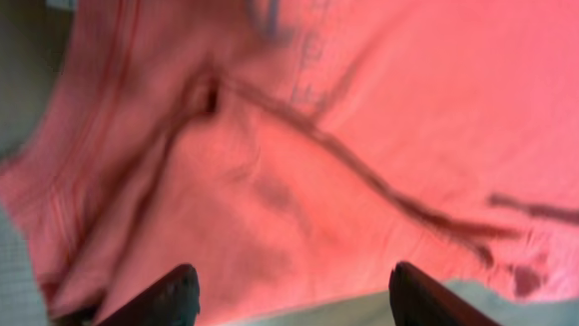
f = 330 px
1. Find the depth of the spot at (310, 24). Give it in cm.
17 cm
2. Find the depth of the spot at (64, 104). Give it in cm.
14 cm
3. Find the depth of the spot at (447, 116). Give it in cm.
24 cm
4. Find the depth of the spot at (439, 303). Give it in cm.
7 cm
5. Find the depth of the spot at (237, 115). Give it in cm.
17 cm
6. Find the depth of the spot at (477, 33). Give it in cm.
23 cm
